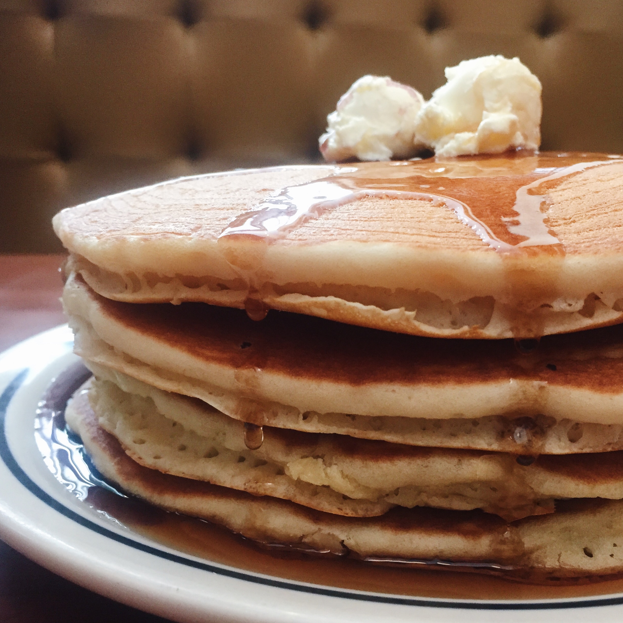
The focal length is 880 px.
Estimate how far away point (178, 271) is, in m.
0.102
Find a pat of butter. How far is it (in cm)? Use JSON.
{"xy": [483, 110], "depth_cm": 15.4}
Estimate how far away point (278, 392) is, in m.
0.099
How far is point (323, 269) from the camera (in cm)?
9.5
